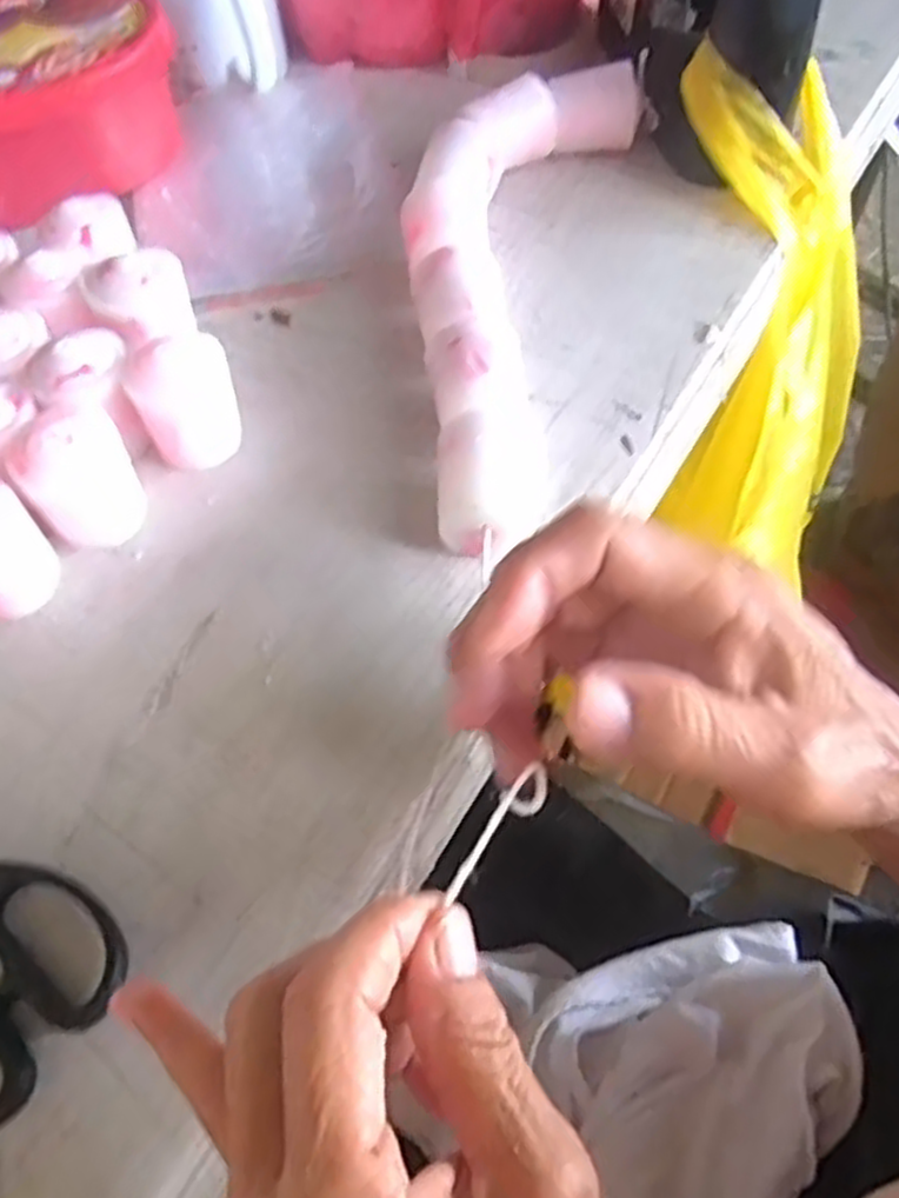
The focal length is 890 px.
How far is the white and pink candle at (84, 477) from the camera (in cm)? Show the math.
Edge pixels: (36, 417), (131, 538)
Real span ≈ 5.8 cm
Apparent span = √((131 − 36)² + (538 − 417)²) = 154 px
Depth = focal length × real span ÷ apparent span = 890 × 5.8 ÷ 154 = 33.5 cm
